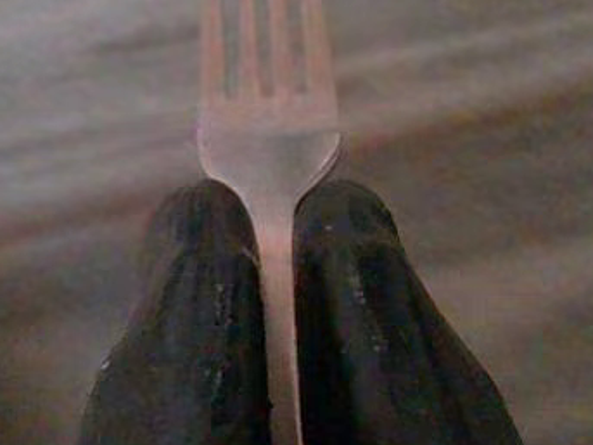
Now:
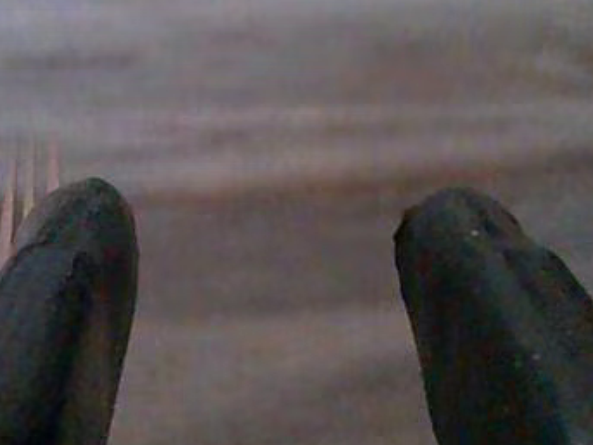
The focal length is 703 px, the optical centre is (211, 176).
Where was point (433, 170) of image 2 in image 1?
[581, 85]
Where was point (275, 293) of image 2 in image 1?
[441, 244]
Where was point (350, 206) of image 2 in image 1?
[498, 139]
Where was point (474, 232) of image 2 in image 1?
on the gripper
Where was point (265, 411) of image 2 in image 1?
hidden
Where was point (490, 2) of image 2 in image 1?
out of view
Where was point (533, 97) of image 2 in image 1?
out of view
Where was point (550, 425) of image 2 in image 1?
on the gripper
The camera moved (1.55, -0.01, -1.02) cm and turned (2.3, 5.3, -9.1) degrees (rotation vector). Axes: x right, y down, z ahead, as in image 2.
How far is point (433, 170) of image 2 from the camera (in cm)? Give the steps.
In image 1: (581, 85)
Lens distortion: small
With the camera's turn undone = (581, 85) rotated by (-2.3, -5.3, 9.1) degrees = (508, 169)
Shift in x = 508 - 433 = 75 px
Pixels from centre = 508 - 211 = 297 px
Depth = (focal length * move right - pixels from centre * move ahead) / shift = (703 * 1.55 - 297 * (-1.02)) / 75 = (1089.65 - (-302.94)) / 75 = 1392.59 / 75 = 18.6 cm
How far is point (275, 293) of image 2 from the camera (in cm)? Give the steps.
In image 1: (441, 244)
Lens distortion: small
With the camera's turn undone = (441, 244) rotated by (-2.3, -5.3, 9.1) degrees = (357, 300)
Shift in x = 357 - 275 = 82 px
Pixels from centre = 357 - 211 = 146 px
Depth = (focal length * move right - pixels from centre * move ahead) / shift = (703 * 1.55 - 146 * (-1.02)) / 82 = (1089.65 - (-148.92)) / 82 = 1238.57 / 82 = 15.1 cm
